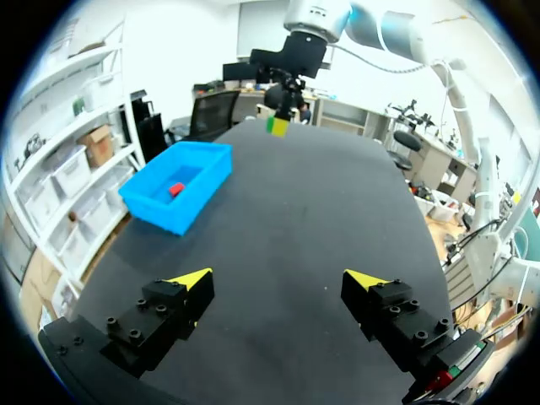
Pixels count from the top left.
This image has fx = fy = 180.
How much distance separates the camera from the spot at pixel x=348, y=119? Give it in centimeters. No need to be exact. 245
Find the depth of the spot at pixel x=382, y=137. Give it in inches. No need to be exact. 94
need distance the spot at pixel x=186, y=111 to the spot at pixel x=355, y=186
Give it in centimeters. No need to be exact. 245
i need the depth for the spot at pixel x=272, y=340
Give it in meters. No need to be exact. 0.17
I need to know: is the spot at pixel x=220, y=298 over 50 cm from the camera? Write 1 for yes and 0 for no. 0
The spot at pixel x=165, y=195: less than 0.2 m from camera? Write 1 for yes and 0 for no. 0
